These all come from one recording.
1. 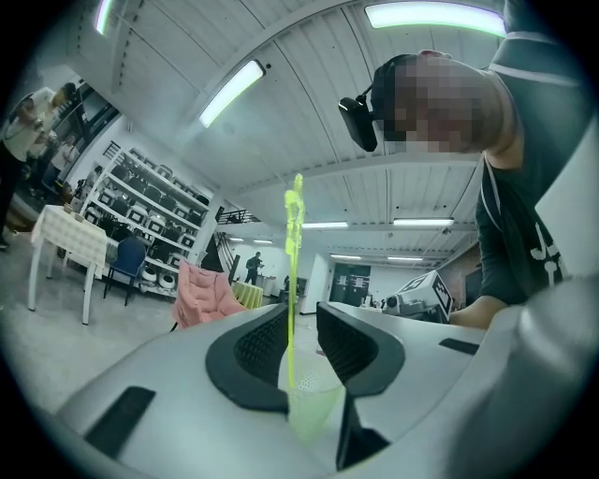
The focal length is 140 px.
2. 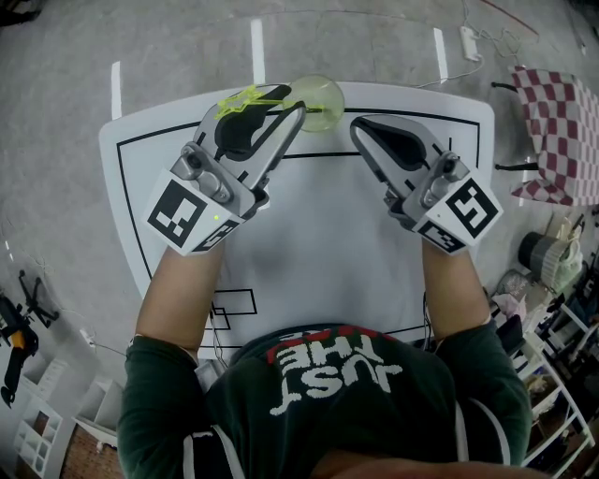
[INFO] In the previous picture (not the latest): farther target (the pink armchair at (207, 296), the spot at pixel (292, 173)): spot at pixel (292, 173)
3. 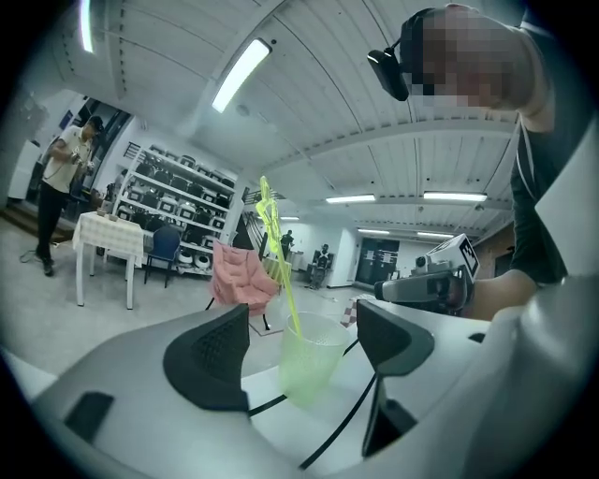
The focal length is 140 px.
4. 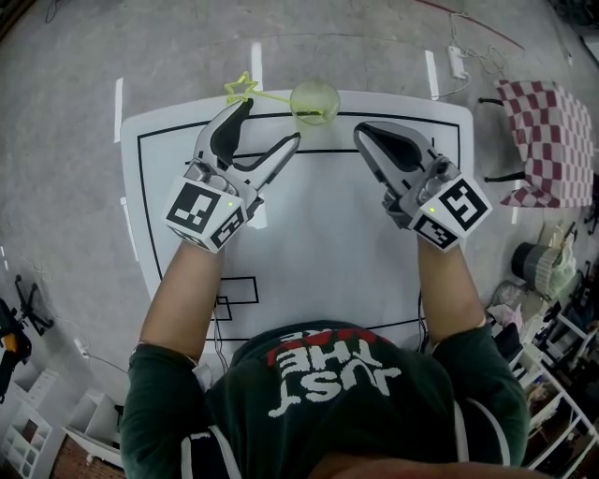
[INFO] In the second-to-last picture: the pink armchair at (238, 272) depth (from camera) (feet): 5.1
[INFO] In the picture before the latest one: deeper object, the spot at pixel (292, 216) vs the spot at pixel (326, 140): spot at pixel (292, 216)
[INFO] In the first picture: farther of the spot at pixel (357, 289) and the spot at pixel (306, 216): spot at pixel (357, 289)
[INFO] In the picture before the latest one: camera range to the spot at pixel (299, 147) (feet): 7.9
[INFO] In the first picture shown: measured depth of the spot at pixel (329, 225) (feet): 10.6
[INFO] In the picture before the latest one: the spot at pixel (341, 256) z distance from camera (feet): 16.1
